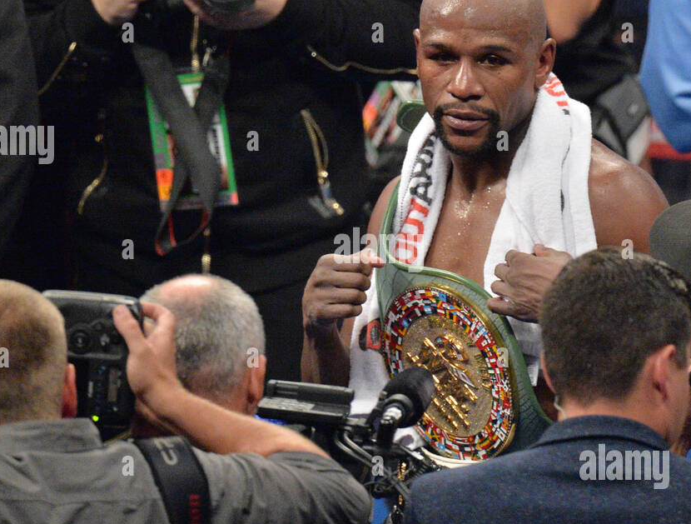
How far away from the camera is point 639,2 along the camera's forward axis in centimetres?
500

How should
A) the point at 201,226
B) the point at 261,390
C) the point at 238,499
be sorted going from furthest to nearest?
1. the point at 201,226
2. the point at 261,390
3. the point at 238,499

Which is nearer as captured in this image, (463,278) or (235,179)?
(463,278)

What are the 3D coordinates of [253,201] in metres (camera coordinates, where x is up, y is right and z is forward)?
(0.14, -0.21, 3.44)

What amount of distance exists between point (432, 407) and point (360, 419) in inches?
14.6

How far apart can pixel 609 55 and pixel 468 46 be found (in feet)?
4.15

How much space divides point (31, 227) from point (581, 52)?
55.9 inches

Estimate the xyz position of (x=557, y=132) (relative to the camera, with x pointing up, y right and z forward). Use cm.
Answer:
(24, 39, 277)

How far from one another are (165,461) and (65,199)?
171cm

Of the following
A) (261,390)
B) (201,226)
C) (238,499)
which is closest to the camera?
(238,499)

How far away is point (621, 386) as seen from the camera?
203 centimetres

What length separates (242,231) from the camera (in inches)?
135

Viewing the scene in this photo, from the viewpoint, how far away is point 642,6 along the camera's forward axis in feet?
16.4

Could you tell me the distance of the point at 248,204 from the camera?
11.3 ft

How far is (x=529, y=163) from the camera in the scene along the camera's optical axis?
276 cm

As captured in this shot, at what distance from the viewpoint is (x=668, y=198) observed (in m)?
5.17

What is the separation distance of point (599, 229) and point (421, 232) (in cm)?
34

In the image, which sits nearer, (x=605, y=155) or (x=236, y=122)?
(x=605, y=155)

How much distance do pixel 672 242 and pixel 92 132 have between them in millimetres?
1458

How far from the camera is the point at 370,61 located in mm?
3413

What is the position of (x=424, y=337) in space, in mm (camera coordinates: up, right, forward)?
(-136, 141, 2724)

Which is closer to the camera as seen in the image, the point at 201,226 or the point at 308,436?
the point at 308,436

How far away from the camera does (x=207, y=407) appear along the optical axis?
2.25 metres
